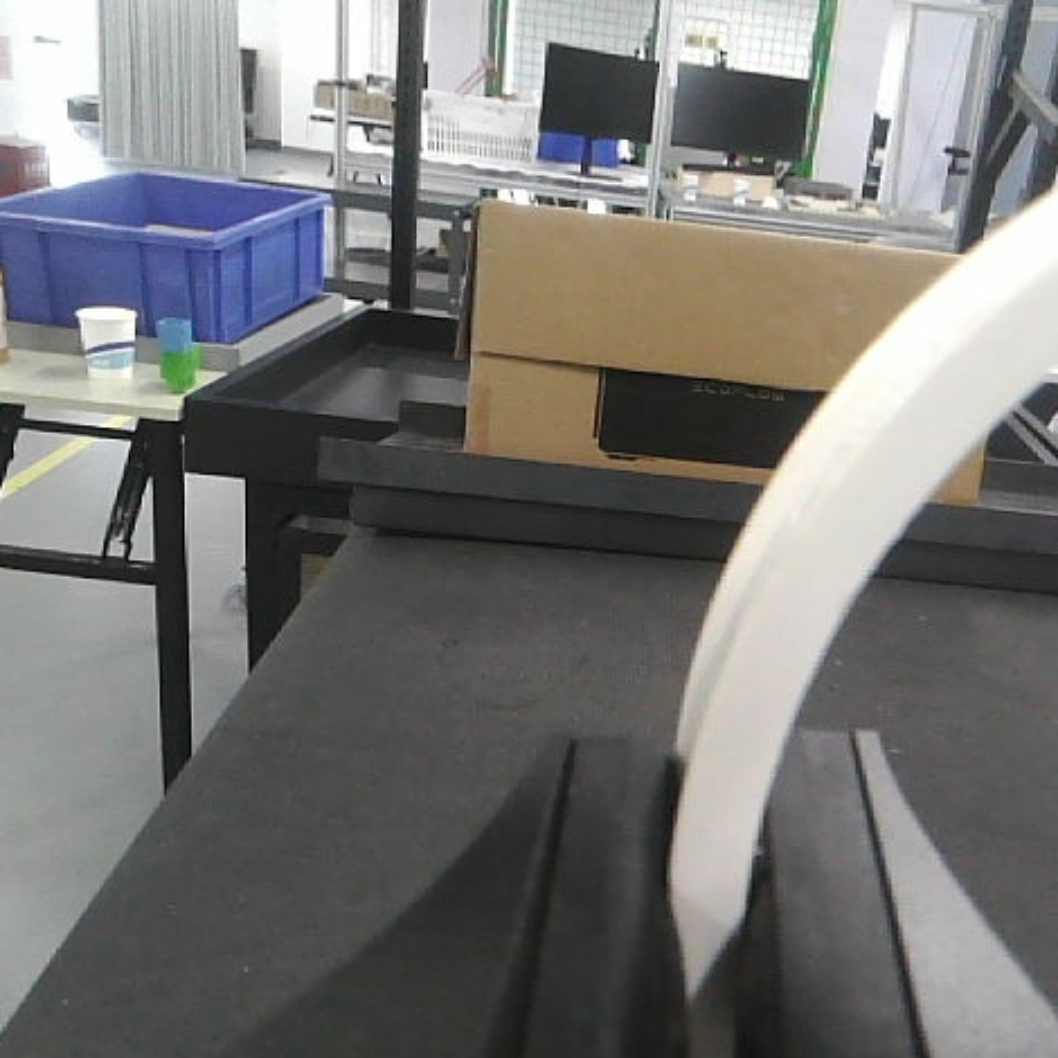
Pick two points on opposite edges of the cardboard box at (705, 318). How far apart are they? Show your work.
Physical size ≈ 21.2 cm
Endpoints: (688, 476), (715, 228)
Size in pixels = √((715 − 688)² + (476 − 228)²) = 249 px
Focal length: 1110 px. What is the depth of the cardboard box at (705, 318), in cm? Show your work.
Distance from the camera = focal length × physical size / size in pixels = 1110 × 21.2 / 249 = 94.5 cm
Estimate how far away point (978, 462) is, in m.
0.985
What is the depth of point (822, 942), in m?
0.077
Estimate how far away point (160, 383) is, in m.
1.367
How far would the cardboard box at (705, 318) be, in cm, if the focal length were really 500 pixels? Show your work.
Distance from the camera = focal length × physical size / size in pixels = 500 × 21.2 / 249 = 42.6 cm
